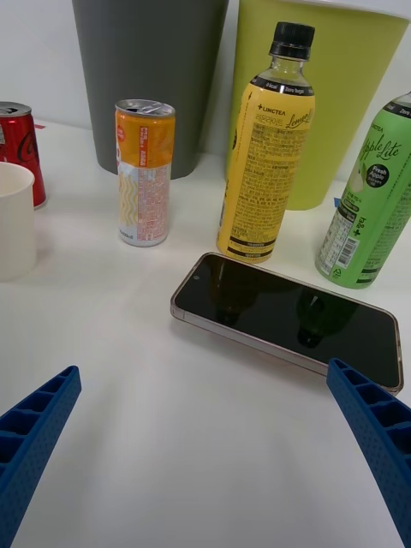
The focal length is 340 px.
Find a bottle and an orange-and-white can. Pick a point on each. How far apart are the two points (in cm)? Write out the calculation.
Bottle: pixel (274, 118), depth ≈ 26.5 cm
Orange-and-white can: pixel (145, 138), depth ≈ 28.5 cm
Gap in the image plane ≈ 10.6 cm
Depth gap = 28.5 - 26.5 = 2.0 cm
Distance = sqrt(gap in the image plane^2 + depth gap^2) = sqrt(10.6^2 + 2.0^2) = 10.8 cm
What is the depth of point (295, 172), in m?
0.31
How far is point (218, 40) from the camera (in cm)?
42.7
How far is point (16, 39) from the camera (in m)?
0.56
